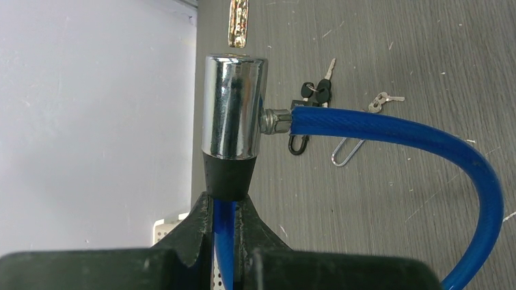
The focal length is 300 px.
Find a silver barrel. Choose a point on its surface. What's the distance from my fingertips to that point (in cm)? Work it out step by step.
Where the fingertips would meet: at (221, 201), depth: about 14.9 cm
Silver barrel: at (235, 81), depth: about 10.7 cm
Forward = object depth - fingertip depth = 10.7 - 14.9 = -4.2 cm
Right of the fingertips: about 0.6 cm
Down from the fingertips: about -4.8 cm
Distance = sqrt(forward^2 + right^2 + down^2) = sqrt((-4.2)^2 + 0.6^2 + (-4.8)^2) = 6.4 cm
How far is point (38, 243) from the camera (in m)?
0.591
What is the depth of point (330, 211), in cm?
40.2
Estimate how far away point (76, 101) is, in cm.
67.5
